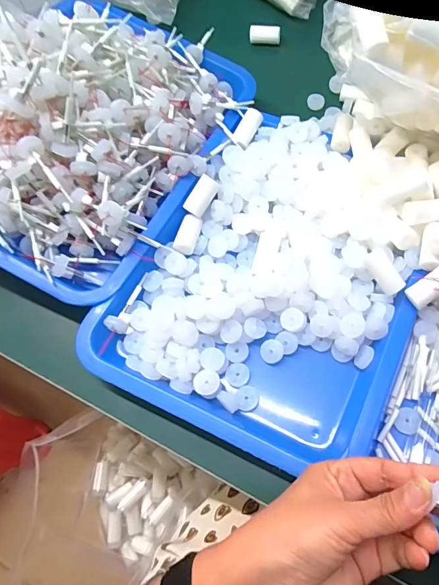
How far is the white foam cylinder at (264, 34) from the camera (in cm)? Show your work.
Edges: (249, 34), (280, 36)
True span ≈ 4.3 cm
Span in the image = √((280 - 249)² + (36 - 34)²) = 31 px
Focal length ≈ 400 px
Depth = focal length × true span / span in the image = 400 × 4.3 / 31 = 55.5 cm
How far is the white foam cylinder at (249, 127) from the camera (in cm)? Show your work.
Edges: (257, 110), (237, 145)
True span ≈ 4.4 cm
Span in the image = √((257 - 237)² + (145 - 110)²) = 40 px
Depth = focal length × true span / span in the image = 400 × 4.4 / 40 = 44.0 cm
